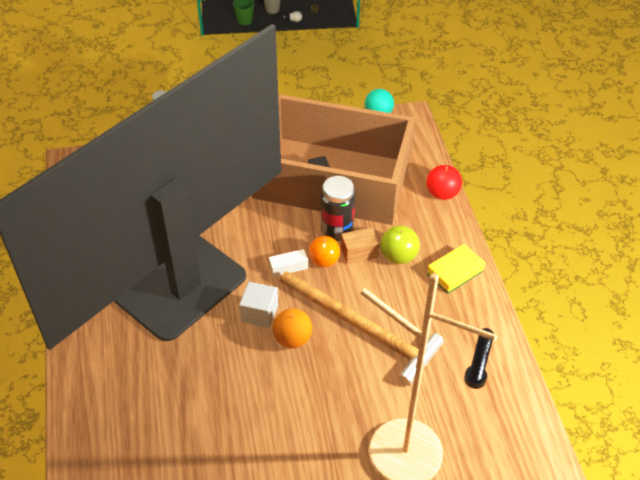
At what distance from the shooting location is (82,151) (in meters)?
1.301

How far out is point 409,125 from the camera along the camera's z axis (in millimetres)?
1830

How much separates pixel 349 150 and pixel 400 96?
1.468 meters

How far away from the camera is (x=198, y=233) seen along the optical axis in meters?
1.651

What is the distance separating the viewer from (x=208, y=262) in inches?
68.20

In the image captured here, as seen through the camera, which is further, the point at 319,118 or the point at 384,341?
the point at 319,118

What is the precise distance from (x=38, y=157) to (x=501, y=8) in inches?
77.75

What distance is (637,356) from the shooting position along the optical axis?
2.599 metres

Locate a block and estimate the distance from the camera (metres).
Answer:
(288, 262), 1.712 metres

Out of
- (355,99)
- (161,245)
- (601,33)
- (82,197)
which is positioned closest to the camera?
(82,197)

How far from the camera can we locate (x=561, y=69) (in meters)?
3.463

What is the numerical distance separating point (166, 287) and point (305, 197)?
34.0 cm

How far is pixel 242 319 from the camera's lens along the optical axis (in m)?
1.643

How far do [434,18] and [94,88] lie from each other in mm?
1409

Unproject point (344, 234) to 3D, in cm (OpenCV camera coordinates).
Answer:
(4.8, -1.1, 173.4)

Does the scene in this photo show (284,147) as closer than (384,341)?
No

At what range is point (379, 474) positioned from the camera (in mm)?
1444

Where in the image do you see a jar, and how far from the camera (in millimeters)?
(337, 207), 1700 millimeters

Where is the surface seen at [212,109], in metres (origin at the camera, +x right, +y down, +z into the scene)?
(-0.180, -0.219, 1.487)
